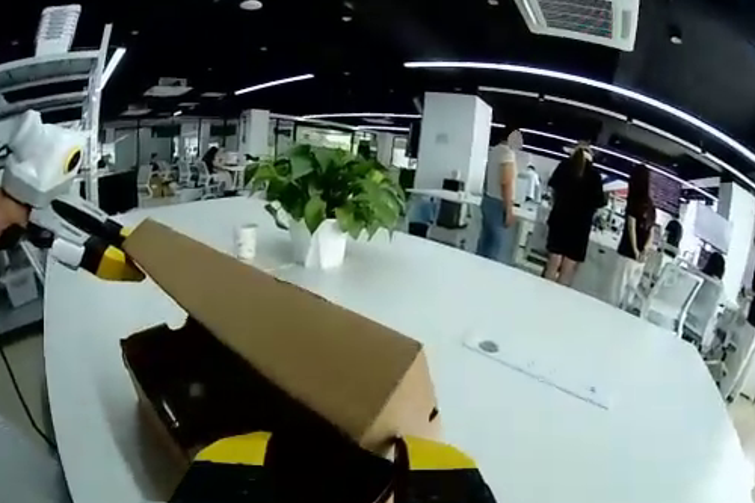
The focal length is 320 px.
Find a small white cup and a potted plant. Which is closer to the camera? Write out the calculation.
Small white cup: pixel (246, 236), depth ~ 79.3 cm
Potted plant: pixel (329, 195), depth ~ 68.2 cm
Depths: 68.2 < 79.3
Closer to the camera: potted plant
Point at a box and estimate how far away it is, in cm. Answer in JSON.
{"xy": [266, 357], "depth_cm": 12.0}
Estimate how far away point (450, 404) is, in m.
0.37
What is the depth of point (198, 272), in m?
0.18
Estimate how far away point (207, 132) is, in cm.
610.1
